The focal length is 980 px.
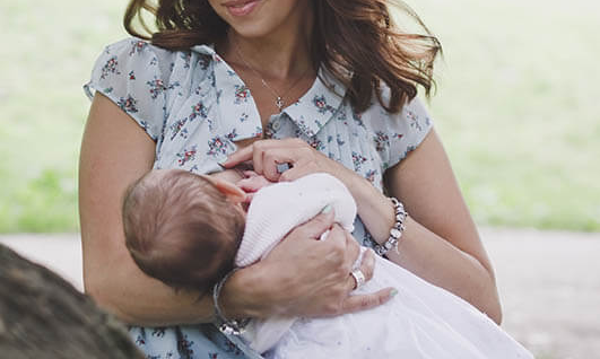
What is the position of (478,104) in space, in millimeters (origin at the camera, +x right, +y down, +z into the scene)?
(2327, -984, 12888)

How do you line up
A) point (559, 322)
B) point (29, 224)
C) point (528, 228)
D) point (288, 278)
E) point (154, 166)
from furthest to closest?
point (528, 228)
point (29, 224)
point (559, 322)
point (154, 166)
point (288, 278)

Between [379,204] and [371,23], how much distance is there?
23.2 inches

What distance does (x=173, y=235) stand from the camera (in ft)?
6.72

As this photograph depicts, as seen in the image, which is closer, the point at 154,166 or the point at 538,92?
the point at 154,166

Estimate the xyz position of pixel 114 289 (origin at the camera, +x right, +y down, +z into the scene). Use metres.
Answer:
(-0.42, 0.25, 2.25)

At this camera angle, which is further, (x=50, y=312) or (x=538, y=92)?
(x=538, y=92)

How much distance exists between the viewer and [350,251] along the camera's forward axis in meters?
2.16

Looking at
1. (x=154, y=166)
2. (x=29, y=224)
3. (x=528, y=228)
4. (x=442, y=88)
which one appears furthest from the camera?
(x=442, y=88)

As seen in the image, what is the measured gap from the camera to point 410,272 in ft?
7.73

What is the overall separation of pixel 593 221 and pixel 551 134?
349 cm

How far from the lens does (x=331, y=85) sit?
8.77 ft

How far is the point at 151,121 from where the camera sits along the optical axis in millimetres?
2499

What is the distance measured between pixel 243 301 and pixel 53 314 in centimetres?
82

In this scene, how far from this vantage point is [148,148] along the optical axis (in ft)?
8.12

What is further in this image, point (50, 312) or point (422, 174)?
point (422, 174)

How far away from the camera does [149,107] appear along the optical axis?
2495mm

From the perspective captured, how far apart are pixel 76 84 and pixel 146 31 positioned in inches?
339

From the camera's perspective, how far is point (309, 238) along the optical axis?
214 cm

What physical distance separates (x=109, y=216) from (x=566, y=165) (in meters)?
9.80

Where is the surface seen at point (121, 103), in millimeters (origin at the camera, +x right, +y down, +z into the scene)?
(-451, -193, 2463)

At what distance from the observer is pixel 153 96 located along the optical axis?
251 centimetres

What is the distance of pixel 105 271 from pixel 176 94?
1.68ft
